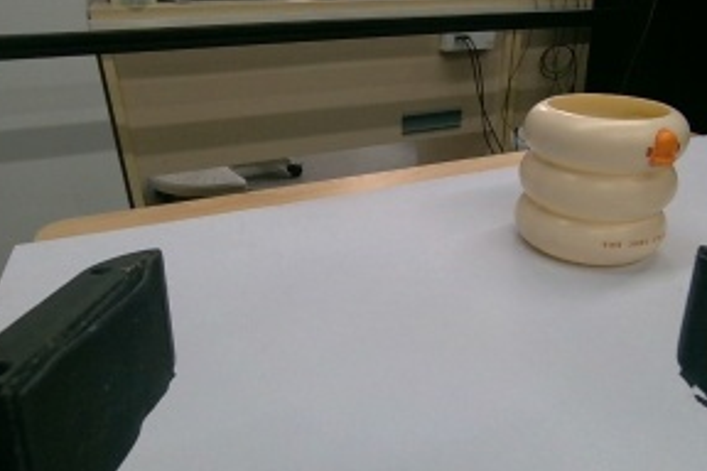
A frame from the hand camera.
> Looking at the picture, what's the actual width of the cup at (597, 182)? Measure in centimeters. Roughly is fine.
10 cm.
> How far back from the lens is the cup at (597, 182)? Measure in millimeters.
332 mm.
